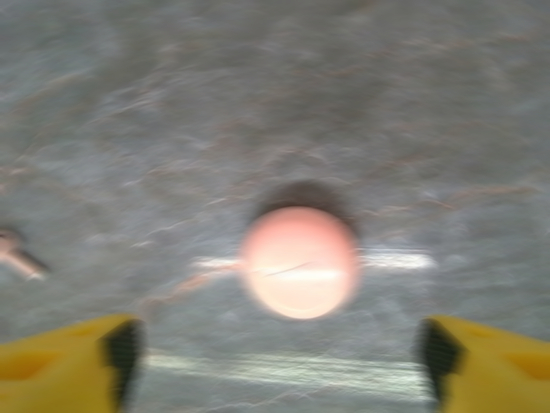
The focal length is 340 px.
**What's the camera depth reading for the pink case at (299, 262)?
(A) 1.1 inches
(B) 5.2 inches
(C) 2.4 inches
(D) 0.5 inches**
(B) 5.2 inches

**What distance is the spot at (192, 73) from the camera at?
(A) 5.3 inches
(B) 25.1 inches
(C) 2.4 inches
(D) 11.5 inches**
(A) 5.3 inches

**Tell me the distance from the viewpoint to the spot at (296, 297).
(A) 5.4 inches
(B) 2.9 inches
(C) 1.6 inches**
(A) 5.4 inches

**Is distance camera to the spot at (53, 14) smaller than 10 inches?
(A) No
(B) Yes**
(B) Yes

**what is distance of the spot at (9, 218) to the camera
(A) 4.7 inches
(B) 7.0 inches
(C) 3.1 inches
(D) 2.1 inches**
(B) 7.0 inches

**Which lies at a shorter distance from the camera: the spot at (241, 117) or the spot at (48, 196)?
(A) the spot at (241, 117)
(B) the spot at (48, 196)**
(A) the spot at (241, 117)

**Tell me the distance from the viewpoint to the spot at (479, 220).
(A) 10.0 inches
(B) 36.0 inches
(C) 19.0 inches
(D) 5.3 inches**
(D) 5.3 inches

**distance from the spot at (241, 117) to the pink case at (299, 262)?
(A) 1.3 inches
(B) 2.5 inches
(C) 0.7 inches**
(B) 2.5 inches

